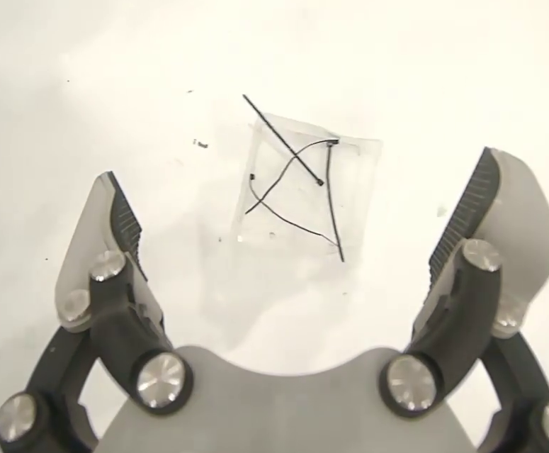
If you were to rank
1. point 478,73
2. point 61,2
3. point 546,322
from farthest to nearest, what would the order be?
point 546,322, point 478,73, point 61,2

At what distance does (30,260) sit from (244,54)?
9.07 inches

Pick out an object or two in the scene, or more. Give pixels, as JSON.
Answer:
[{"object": "small clear plastic tray", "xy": [368, 191]}]

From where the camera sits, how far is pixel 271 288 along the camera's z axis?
27.8cm

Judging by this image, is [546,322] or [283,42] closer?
[283,42]

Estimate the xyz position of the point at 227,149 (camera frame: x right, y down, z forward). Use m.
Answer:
(-0.033, -0.060, 0.258)

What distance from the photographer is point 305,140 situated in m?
0.260

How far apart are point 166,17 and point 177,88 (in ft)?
0.192

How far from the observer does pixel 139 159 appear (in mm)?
255

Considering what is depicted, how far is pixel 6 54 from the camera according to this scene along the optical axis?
9.14 inches

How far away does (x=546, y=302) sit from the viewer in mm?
290

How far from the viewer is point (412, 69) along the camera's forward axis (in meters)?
0.254

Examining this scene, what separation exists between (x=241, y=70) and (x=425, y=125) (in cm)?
15.6

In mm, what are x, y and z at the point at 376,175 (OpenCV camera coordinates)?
(85, -41, 267)

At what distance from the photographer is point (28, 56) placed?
23.4 centimetres

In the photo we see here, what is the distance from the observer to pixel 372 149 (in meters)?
0.263

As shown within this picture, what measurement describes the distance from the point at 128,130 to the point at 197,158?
5.8 cm

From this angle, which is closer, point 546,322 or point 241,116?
point 241,116
